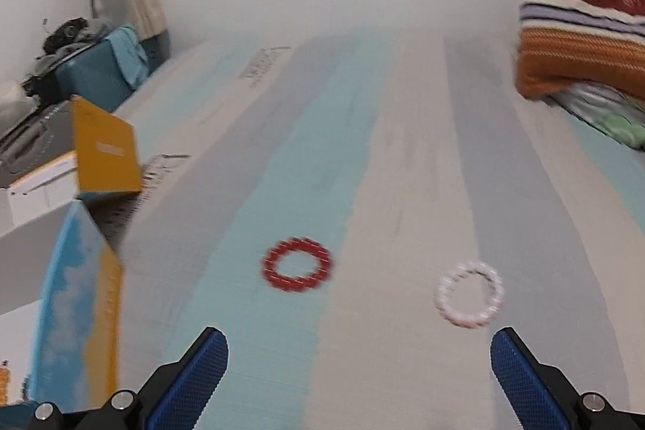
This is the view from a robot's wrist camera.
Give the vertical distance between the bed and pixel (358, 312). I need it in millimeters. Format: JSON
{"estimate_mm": 0}
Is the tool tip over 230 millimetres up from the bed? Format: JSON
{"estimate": false}
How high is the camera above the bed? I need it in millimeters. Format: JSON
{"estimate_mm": 262}
